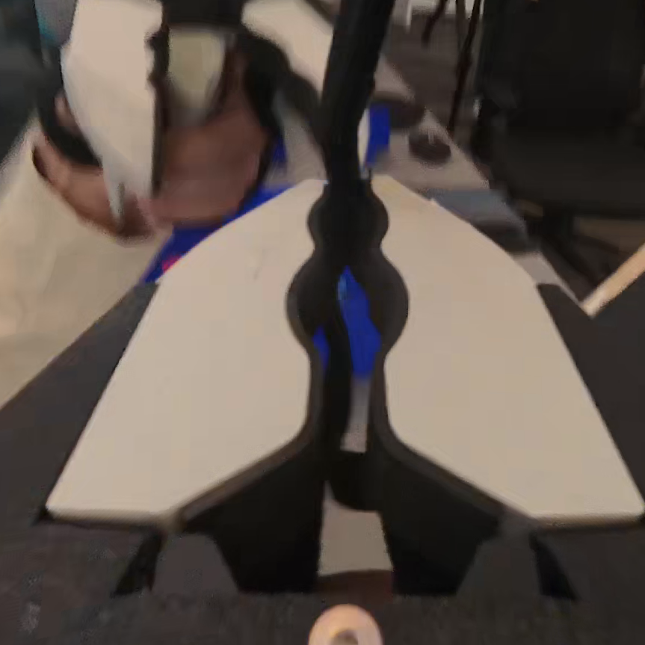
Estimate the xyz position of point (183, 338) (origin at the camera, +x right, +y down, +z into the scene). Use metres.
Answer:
(-0.019, 0.001, 0.087)

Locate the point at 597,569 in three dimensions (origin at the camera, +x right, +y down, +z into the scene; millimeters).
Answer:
(27, 23, 62)

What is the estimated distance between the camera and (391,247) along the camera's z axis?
0.334 feet

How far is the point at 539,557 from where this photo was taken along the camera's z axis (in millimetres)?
64

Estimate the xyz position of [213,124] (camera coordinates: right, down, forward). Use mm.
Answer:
(-42, -79, 230)

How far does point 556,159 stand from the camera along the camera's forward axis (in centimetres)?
163.8

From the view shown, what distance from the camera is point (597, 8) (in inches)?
63.24

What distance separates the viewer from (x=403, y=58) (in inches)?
149.34

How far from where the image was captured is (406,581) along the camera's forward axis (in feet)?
1.398

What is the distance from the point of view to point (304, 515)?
0.266ft

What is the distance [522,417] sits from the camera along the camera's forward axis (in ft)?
0.245

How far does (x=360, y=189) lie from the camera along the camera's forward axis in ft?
0.380
